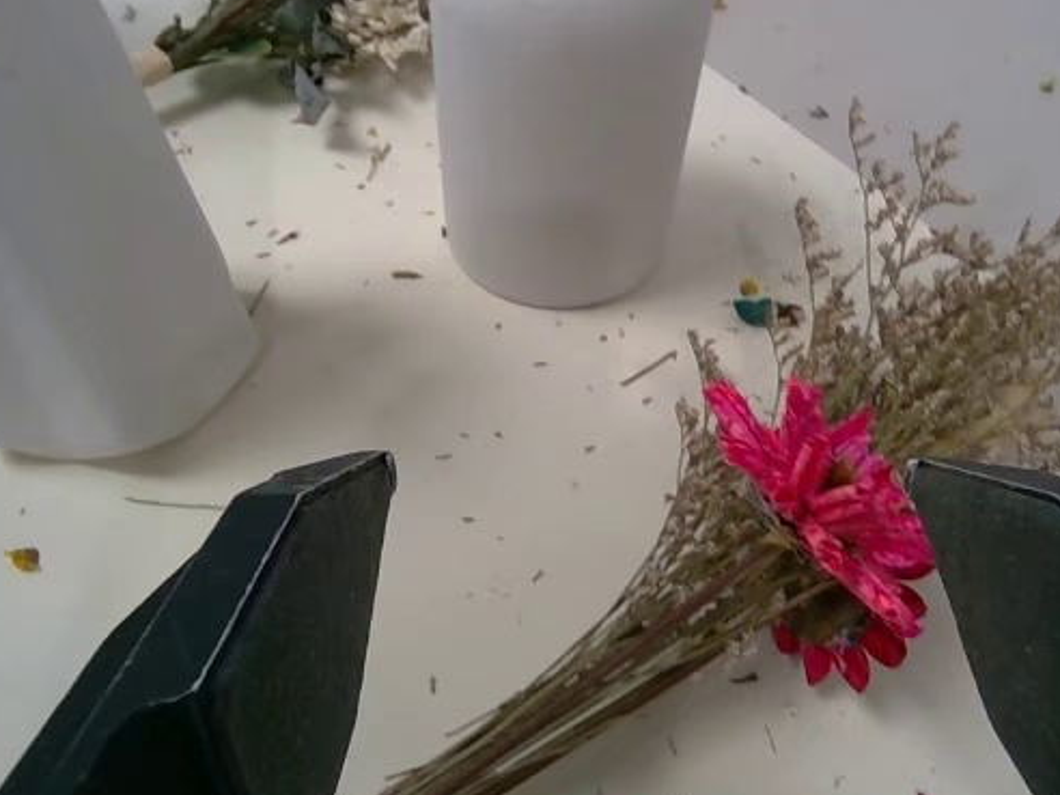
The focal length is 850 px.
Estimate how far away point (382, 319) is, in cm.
28.6
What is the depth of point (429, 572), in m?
0.228
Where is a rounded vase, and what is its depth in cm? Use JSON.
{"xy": [567, 76], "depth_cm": 23.5}
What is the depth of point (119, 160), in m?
0.199
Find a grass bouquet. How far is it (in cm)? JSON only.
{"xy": [847, 464], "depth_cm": 20.2}
